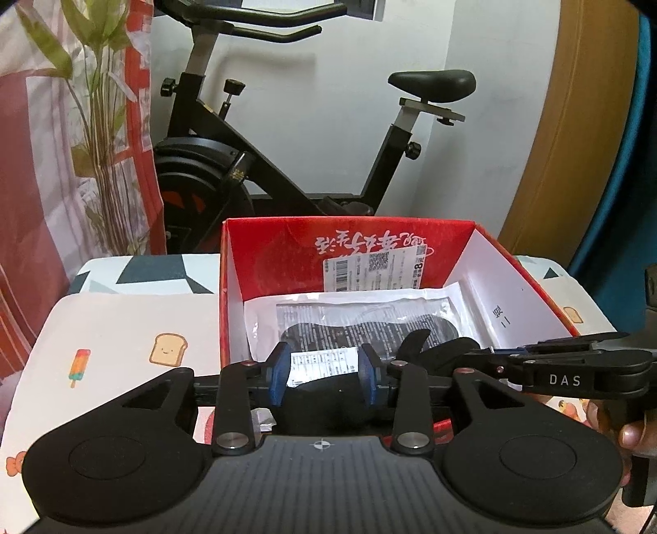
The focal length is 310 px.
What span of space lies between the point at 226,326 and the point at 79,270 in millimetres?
380

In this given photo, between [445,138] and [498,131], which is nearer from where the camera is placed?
[498,131]

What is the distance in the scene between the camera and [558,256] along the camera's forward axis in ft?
2.302

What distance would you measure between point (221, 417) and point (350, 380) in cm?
20.5

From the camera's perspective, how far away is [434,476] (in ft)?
0.150

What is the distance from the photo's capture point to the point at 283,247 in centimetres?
30.7

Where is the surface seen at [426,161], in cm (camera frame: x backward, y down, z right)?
(-109.6, -44.4, 40.8)

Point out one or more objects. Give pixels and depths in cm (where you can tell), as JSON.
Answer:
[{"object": "exercise bike", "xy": [230, 173], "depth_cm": 74.8}, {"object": "red box", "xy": [371, 242], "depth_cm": 33.1}, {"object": "red plant-print curtain", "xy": [62, 144]}, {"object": "glove", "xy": [325, 397], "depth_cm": 24.1}]

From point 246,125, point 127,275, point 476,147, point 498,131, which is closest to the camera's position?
point 127,275

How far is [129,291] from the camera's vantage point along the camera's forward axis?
35.7cm

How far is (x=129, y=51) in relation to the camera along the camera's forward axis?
36.8 cm

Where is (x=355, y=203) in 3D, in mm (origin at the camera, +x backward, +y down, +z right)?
(-754, -179, 82)

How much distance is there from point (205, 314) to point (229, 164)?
52.8 cm

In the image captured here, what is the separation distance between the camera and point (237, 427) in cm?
6.3

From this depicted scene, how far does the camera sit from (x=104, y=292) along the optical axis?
34.6 cm

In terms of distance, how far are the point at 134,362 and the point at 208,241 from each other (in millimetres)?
624

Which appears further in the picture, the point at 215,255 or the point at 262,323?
the point at 215,255

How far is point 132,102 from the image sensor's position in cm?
44.9
